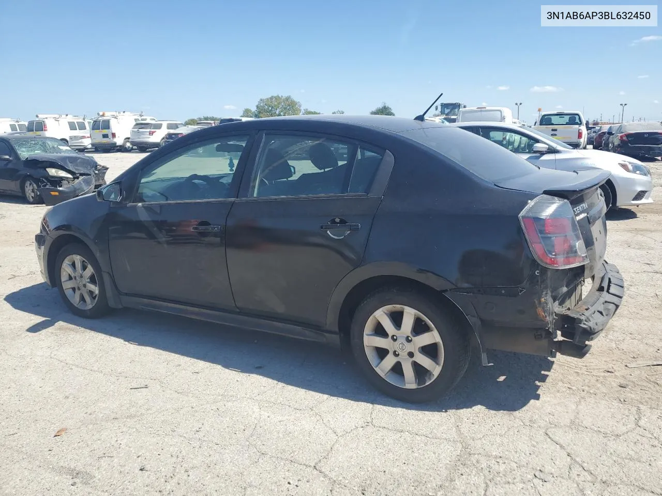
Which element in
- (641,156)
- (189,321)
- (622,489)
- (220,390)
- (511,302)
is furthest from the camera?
(641,156)

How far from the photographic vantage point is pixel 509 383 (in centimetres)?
357

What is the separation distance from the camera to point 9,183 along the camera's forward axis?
12.9 meters

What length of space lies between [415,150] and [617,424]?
6.49ft

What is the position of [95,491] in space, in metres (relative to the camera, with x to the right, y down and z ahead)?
(-1.17, 1.21, 2.66)

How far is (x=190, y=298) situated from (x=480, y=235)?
234 centimetres

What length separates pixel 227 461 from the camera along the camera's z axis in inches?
112

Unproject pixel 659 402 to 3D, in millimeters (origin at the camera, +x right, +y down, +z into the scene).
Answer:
(1989, 934, 3242)

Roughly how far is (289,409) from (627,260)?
195 inches

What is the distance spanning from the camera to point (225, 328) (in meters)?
4.73

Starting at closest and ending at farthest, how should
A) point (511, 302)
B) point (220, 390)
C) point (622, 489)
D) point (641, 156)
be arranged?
point (622, 489)
point (511, 302)
point (220, 390)
point (641, 156)

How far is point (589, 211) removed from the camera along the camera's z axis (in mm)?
3432

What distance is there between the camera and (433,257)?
3.11 meters

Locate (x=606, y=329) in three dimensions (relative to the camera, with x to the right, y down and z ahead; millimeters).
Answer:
(2253, 671, 4383)

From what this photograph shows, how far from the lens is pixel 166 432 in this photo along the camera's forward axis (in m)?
3.12

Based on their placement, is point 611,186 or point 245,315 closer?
point 245,315

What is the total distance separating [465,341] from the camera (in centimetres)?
321

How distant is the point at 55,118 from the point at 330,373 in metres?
36.3

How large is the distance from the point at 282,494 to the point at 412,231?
1.60 meters

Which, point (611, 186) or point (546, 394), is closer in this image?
point (546, 394)

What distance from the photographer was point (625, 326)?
439cm

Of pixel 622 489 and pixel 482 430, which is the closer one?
pixel 622 489

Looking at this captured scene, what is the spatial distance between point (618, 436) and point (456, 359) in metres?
0.94
